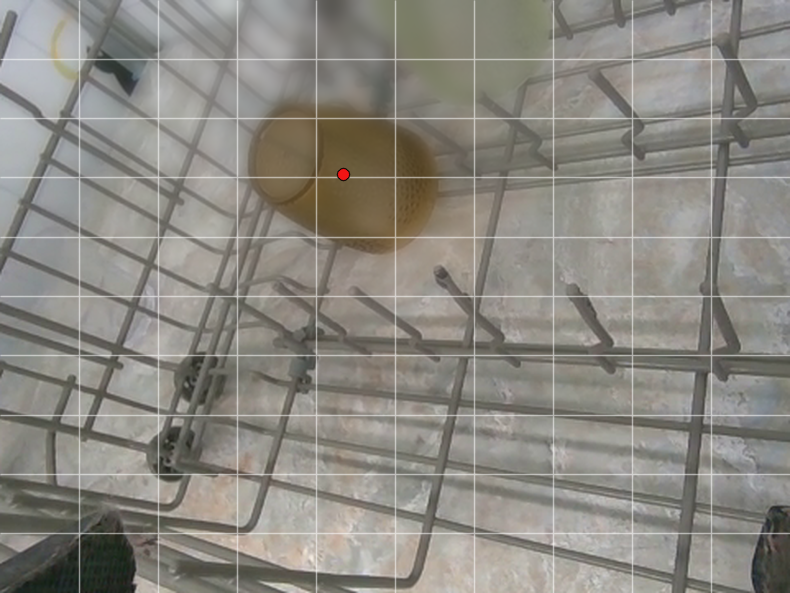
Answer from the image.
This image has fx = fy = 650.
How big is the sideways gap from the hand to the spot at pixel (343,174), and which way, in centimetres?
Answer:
left by 4.4 cm
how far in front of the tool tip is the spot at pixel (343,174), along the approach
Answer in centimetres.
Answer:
22.3 cm
